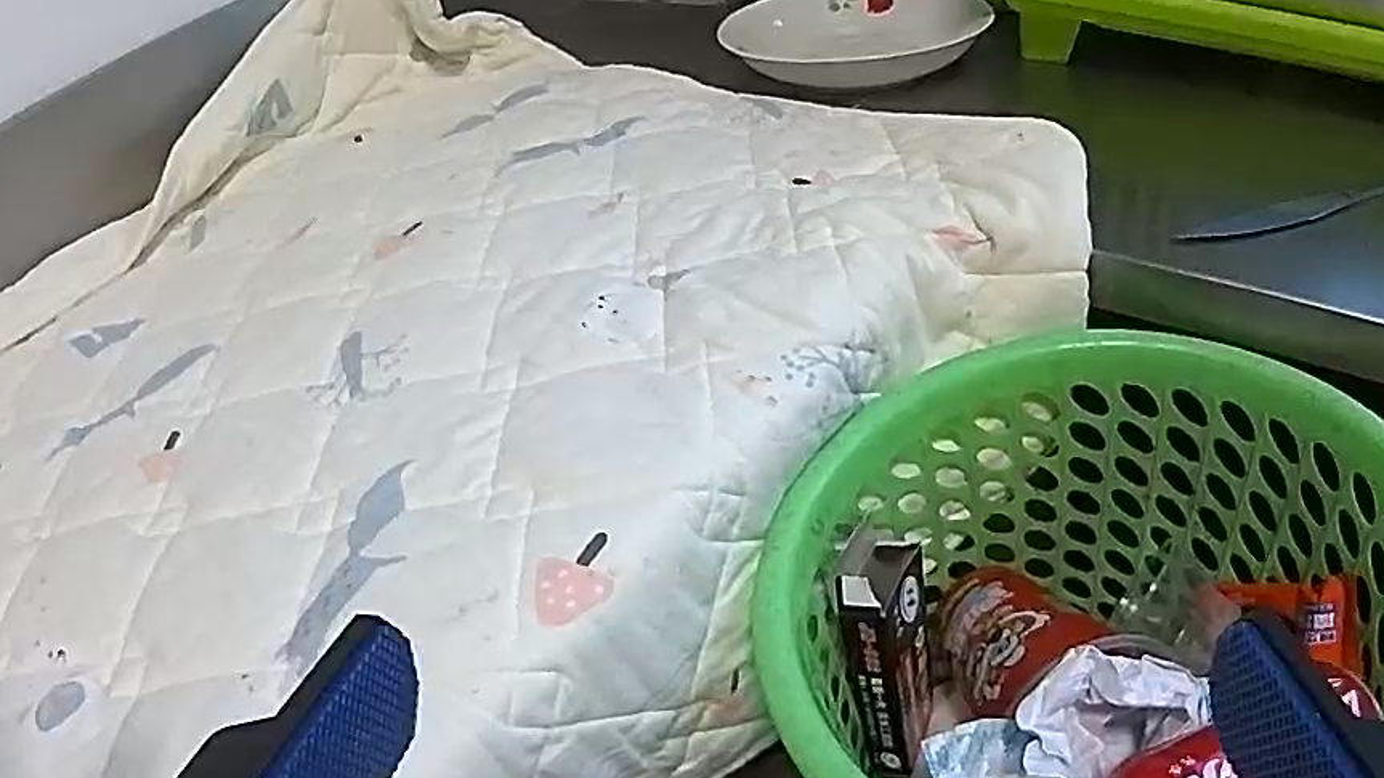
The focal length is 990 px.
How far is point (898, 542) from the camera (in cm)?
38.7
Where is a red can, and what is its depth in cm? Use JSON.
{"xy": [1009, 626], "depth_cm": 39.4}
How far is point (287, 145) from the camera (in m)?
0.629
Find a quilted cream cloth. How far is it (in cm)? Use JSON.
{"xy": [473, 336], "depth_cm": 40.5}
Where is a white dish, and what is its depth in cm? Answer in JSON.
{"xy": [919, 18], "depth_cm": 67.7}
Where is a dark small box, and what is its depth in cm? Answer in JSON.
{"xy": [874, 575], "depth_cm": 37.6}
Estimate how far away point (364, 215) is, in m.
0.524
